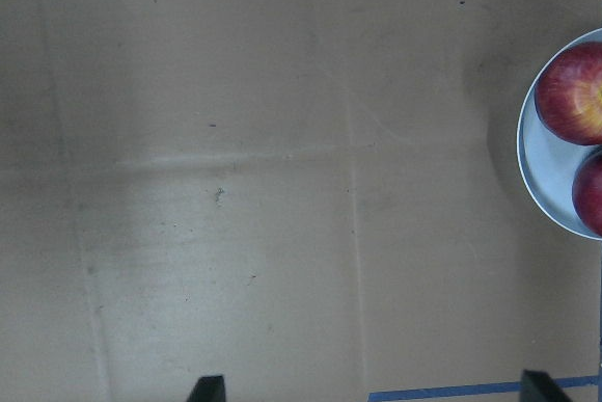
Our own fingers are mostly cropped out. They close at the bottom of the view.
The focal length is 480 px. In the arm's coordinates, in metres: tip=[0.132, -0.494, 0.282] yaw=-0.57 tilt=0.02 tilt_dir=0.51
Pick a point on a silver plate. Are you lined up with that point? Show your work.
Silver plate: at (535, 169)
Where the gripper would land: (345, 245)
Error right in the picture ≈ 0.170 m
Error up in the picture ≈ 0.065 m
Picture right, in the arm's axes = (cos(yaw), sin(yaw)) = (cos(-0.57), sin(-0.57)) = (0.842, -0.540)
Picture up, in the arm's axes = (-sin(yaw), cos(yaw)) = (0.540, 0.842)
Move = error right × picture right + error up × picture up = 0.170 × (0.842, -0.540) + 0.065 × (0.540, 0.842) = (0.178, -0.037) m
New position = tip + move = (0.132, -0.494) + (0.178, -0.037) = (0.310, -0.531) m
Distance to move = √(0.178² + (-0.037)²) = 0.182 m
Lined up (within 0.02 m)? 0.182 ≥ 0.02, so no
